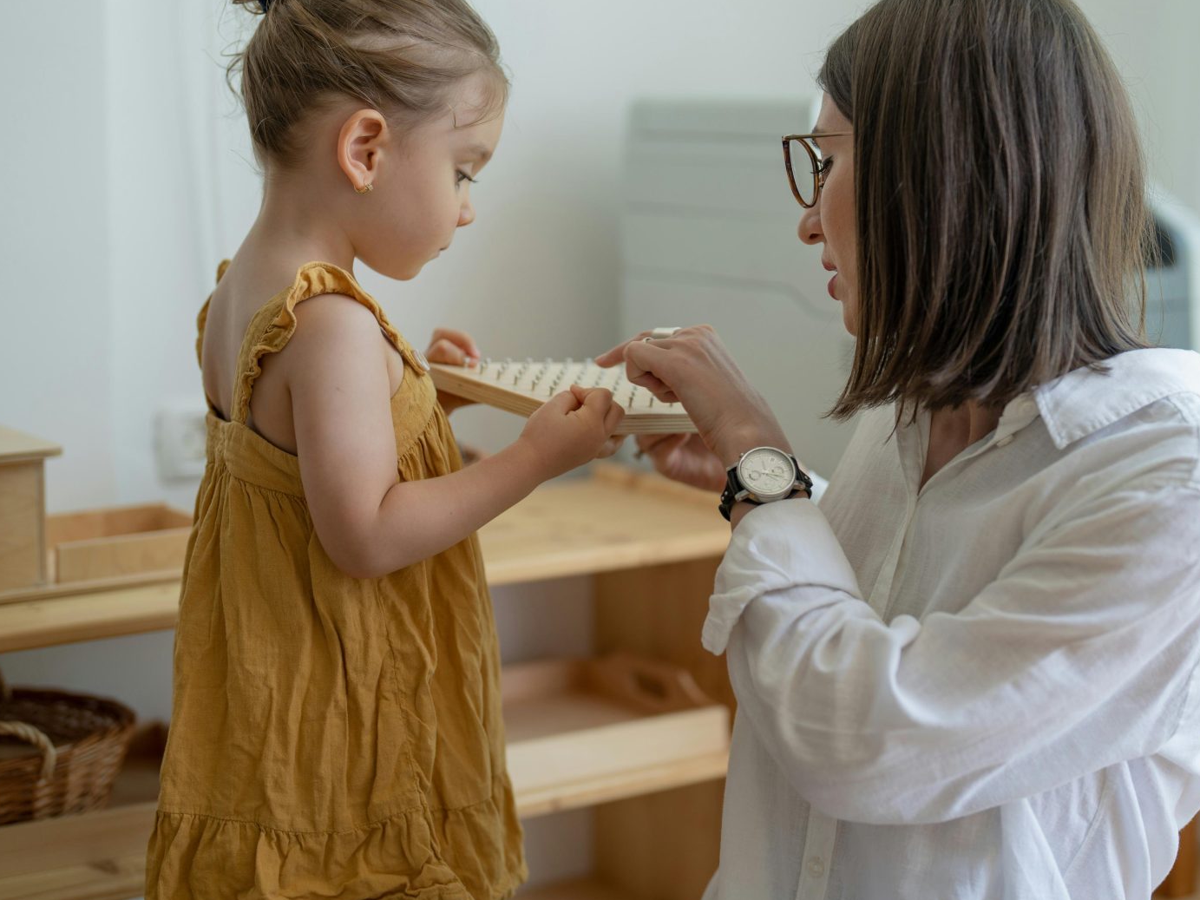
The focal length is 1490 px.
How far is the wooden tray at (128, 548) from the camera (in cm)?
163.6
